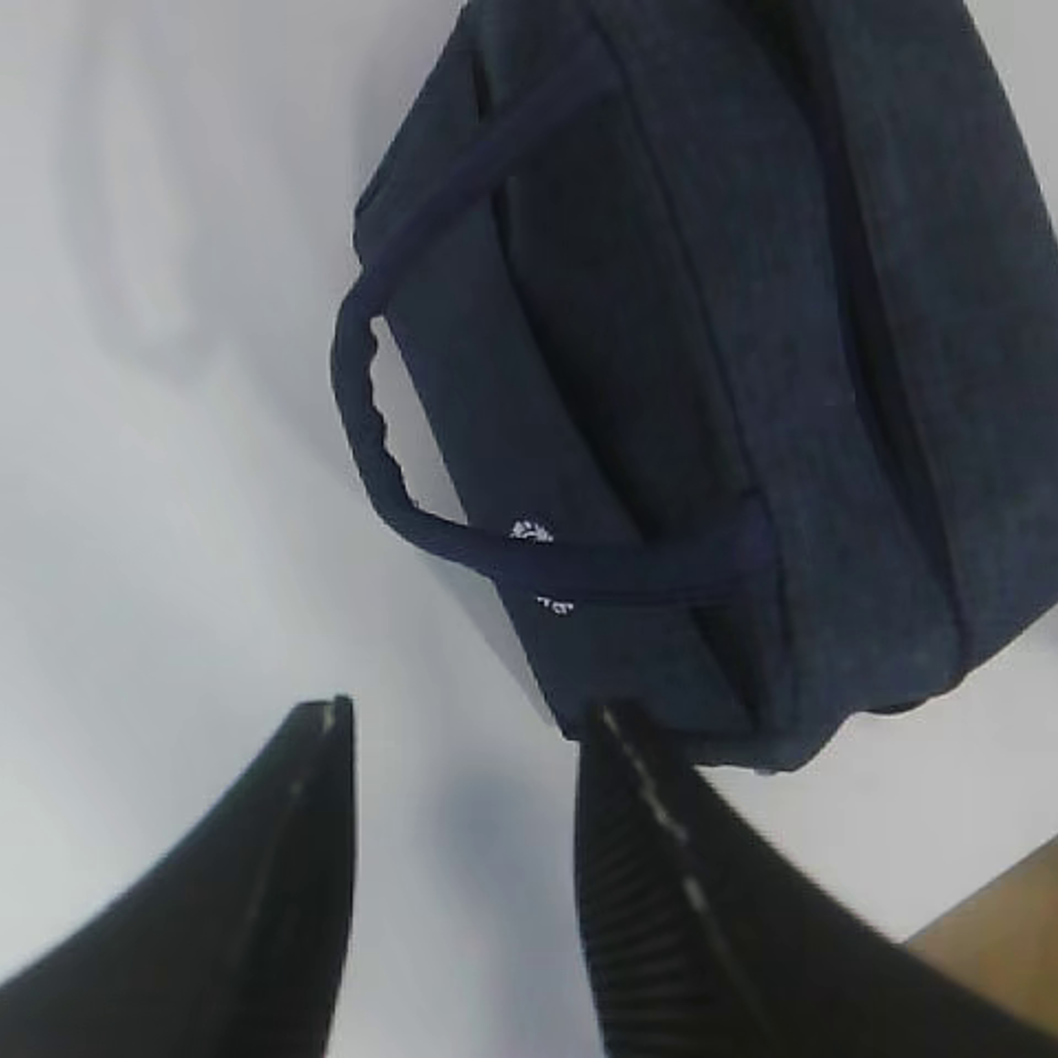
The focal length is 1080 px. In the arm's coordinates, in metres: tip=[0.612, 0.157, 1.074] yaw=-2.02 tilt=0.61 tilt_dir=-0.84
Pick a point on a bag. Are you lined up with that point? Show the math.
Bag: pixel (770, 386)
Spot straight below the gripper: (257, 723)
Error right in the image ≈ 0.079 m
Error up in the image ≈ 0.069 m
Image right, in the arm's axes = (cos(yaw), sin(yaw)) = (cos(-2.02), sin(-2.02)) = (-0.434, -0.901)
Image up, in the arm's axes = (-sin(yaw), cos(yaw)) = (0.901, -0.434)
Move = error right * image right + error up * image up = 0.079 * (-0.434, -0.901) + 0.069 * (0.901, -0.434) = (0.028, -0.101) m
New position = tip + move = (0.612, 0.157) + (0.028, -0.101) = (0.640, 0.056) m
Length of the move = sqrt(0.028^2 + (-0.101)^2) = 0.105 m
Lined up (within 0.02 m)? 0.105 >= 0.02, so no
